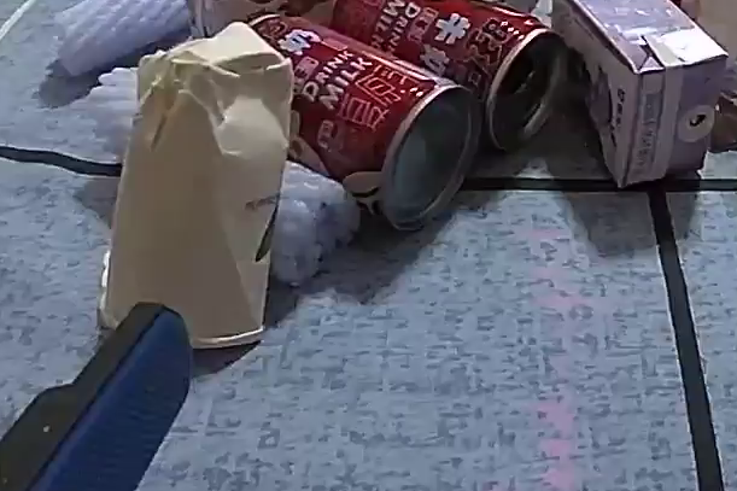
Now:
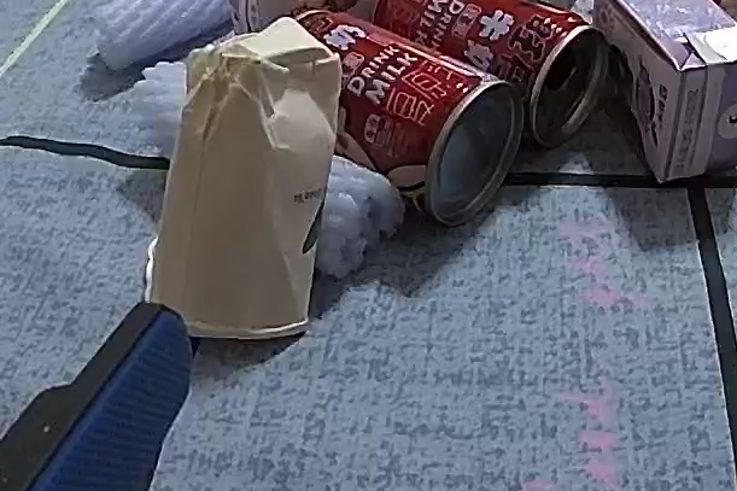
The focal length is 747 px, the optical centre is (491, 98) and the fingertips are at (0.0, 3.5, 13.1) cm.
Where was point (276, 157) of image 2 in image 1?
[227, 164]
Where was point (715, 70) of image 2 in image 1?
[674, 72]
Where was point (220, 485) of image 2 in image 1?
out of view
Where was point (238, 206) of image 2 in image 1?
[188, 214]
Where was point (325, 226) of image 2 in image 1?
[278, 233]
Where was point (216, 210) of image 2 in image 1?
[167, 217]
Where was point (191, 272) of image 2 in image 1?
[142, 280]
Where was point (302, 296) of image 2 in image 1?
[256, 304]
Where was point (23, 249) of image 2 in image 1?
out of view
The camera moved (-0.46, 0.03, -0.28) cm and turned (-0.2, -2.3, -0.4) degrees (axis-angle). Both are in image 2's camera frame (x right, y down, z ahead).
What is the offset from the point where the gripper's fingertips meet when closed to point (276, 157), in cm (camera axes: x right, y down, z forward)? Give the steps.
Match in image 1: (227, 164)
Lens distortion: too large to triangulate
Depth by eye ≈ 19.3 cm
Right of the camera ≈ -5.7 cm
Down from the camera ≈ 1.6 cm
From the fingertips = (right, down, depth) - fingertips = (-5.7, 1.6, 19.3) - (0.0, 3.5, 13.1) = (-5.7, -1.9, 6.2) cm
Would the fingertips close on that exact spot? no
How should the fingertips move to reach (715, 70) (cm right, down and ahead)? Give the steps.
Match in image 1: (674, 72)
Lens distortion: small
Corrected for the turn = (674, 72) rotated by (0.2, 2.3, 0.4) degrees = (706, 70)
Disparity in x = 706 - 715 = -9 px, too small to triangulate
Depth by eye ≈ 23.5 cm
Right of the camera ≈ 7.3 cm
Down from the camera ≈ -0.9 cm
From the fingertips = (right, down, depth) - fingertips = (7.3, -0.9, 23.5) - (0.0, 3.5, 13.1) = (7.3, -4.4, 10.4) cm
Would the fingertips close on that exact spot? no
